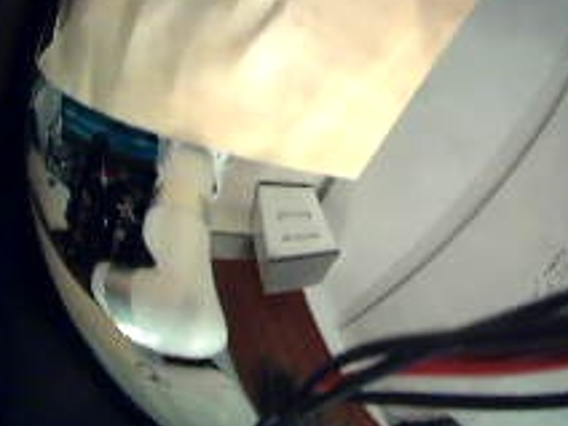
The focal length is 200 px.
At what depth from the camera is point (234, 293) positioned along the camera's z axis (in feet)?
5.145

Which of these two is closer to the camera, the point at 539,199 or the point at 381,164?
the point at 539,199

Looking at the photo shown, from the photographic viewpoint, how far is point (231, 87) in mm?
269

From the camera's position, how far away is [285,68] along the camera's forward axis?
249 millimetres

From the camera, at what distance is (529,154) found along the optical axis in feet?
0.922

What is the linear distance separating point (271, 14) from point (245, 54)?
6.4 centimetres

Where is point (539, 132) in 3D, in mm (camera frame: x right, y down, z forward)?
(742, -174, 230)

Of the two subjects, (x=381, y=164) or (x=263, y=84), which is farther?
(x=381, y=164)

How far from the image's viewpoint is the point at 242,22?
199 millimetres

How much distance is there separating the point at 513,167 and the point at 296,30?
0.738 metres

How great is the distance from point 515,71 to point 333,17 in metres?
0.720

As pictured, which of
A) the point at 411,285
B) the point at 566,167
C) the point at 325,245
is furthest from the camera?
the point at 325,245

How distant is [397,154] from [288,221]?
736mm

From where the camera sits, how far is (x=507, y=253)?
40.6 cm

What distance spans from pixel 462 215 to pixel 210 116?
0.805m

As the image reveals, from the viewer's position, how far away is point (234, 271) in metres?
1.715

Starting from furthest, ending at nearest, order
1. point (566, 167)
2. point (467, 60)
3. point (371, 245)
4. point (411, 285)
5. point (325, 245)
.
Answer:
point (325, 245) > point (371, 245) > point (411, 285) > point (467, 60) > point (566, 167)

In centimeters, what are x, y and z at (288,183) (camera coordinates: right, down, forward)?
(2.5, -20.0, 146.6)

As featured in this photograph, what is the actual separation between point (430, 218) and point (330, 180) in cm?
77.8

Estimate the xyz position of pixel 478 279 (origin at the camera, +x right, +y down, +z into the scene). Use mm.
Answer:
(627, 316, 516)

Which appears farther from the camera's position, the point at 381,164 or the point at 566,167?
the point at 381,164

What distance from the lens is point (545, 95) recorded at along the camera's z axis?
0.550 ft

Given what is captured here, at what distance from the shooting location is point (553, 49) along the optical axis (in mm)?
67
